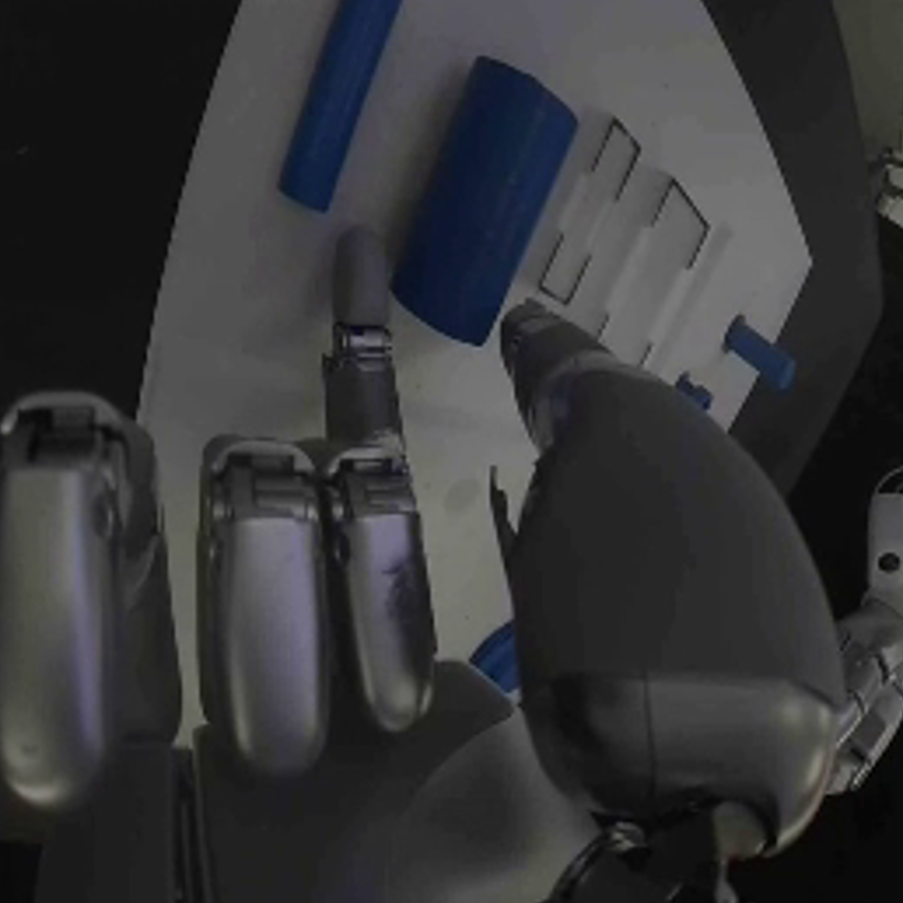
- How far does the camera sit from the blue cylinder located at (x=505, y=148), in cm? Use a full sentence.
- Looking through the camera, the blue cylinder located at (x=505, y=148) is about 11.1 centimeters away.
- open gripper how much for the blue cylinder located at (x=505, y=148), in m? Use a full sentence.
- To grasp the blue cylinder located at (x=505, y=148), the gripper must open about 0.029 meters.
